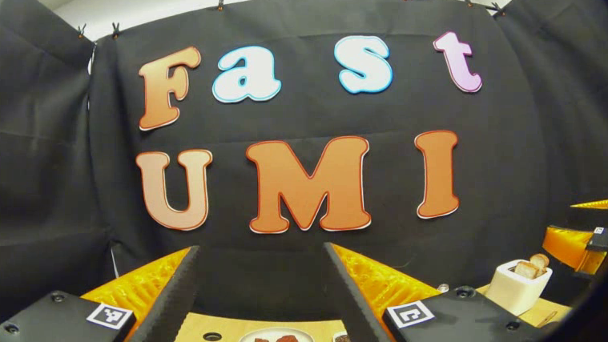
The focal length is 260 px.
deeper of point 163,150 and the pale wood table at 217,327: point 163,150
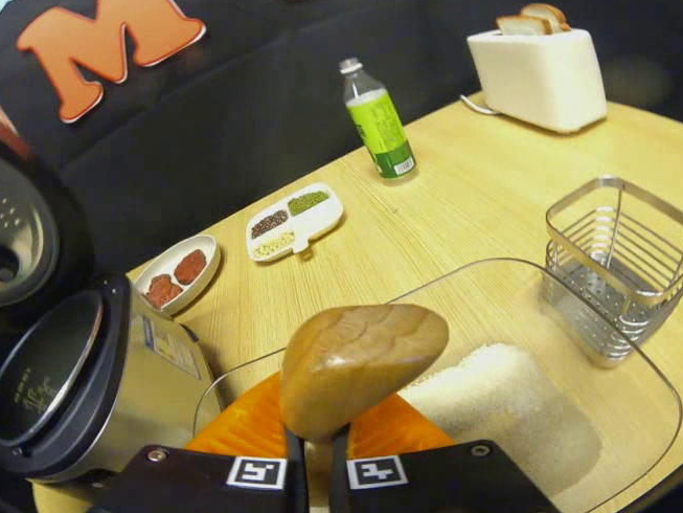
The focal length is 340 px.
deeper of the green-labelled bottle at 381,125 and the wooden spoon at 360,365: the green-labelled bottle
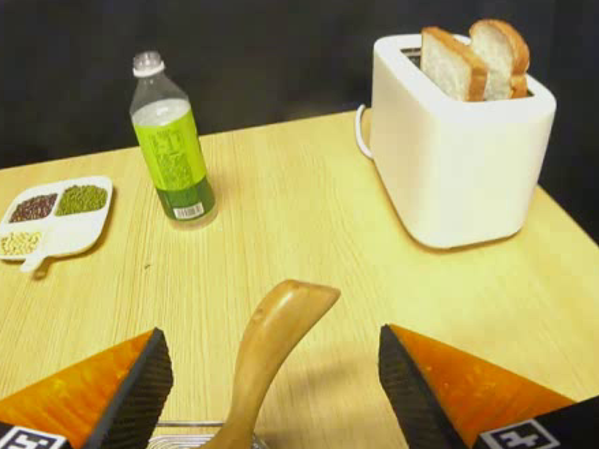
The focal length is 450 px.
deeper of the white toaster at 457,154 and the green bottle at 171,139: the green bottle
